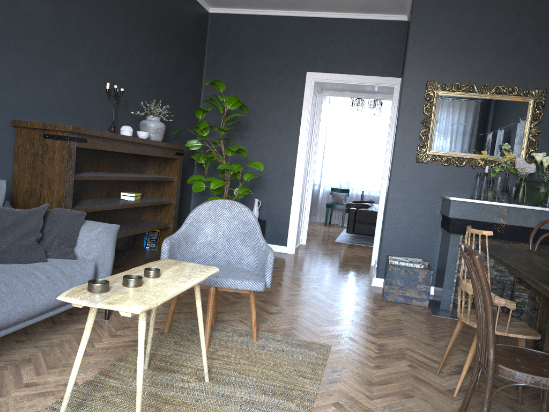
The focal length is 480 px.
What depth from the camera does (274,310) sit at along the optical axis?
139 inches

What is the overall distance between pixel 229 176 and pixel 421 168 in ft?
6.56

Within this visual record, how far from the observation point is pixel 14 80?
3.13 m

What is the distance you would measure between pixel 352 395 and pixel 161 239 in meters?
3.15

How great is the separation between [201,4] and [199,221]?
3.94m

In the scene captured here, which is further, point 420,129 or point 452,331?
point 420,129

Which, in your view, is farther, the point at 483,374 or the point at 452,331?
the point at 452,331

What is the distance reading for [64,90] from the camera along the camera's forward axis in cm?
361

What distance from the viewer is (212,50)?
6.15m

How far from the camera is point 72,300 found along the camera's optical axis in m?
1.56

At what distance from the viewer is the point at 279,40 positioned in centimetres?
595

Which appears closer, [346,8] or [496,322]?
[496,322]

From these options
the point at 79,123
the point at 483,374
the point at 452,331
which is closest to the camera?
the point at 483,374

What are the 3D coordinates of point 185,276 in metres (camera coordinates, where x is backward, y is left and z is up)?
(-2.01, 0.38, -0.26)

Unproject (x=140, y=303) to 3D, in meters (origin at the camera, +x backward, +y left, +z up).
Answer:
(-1.57, 0.44, -0.30)

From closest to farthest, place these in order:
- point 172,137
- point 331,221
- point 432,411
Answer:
point 432,411 < point 172,137 < point 331,221

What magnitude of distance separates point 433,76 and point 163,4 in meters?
2.84

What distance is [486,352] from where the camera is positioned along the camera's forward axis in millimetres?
1830

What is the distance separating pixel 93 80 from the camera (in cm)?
396

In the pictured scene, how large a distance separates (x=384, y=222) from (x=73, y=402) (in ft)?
11.3

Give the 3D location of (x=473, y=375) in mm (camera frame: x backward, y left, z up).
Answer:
(-2015, -842, -685)

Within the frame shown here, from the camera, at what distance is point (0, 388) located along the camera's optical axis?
6.53 feet

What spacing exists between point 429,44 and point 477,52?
1.43 feet
